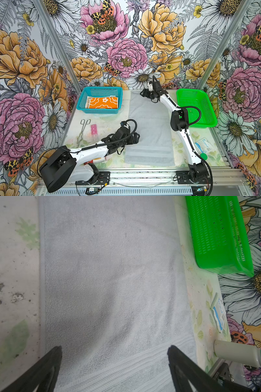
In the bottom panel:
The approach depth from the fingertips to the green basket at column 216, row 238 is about 26.5 centimeters.
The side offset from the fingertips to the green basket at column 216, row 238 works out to 28.4 centimeters to the right.
